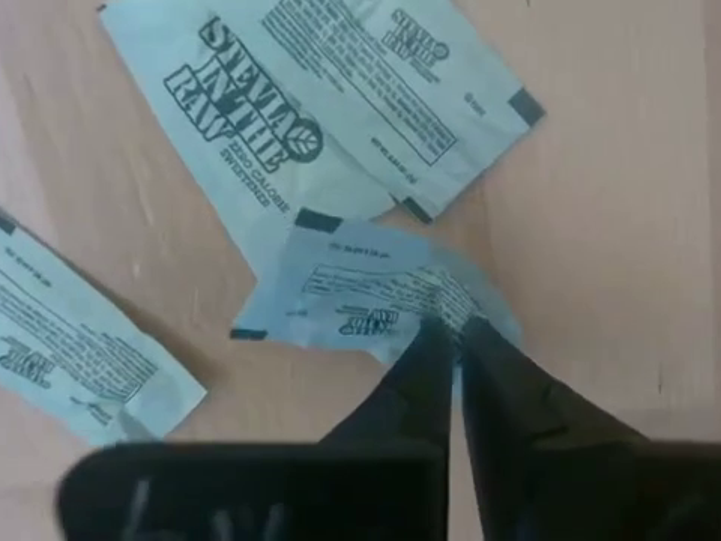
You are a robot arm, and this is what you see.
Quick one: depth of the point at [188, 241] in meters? 0.11
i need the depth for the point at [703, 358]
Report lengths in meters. 0.11
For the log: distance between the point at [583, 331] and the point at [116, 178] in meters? 0.11
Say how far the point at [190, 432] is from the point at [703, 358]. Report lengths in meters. 0.13
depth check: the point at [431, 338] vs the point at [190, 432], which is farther point at [190, 432]
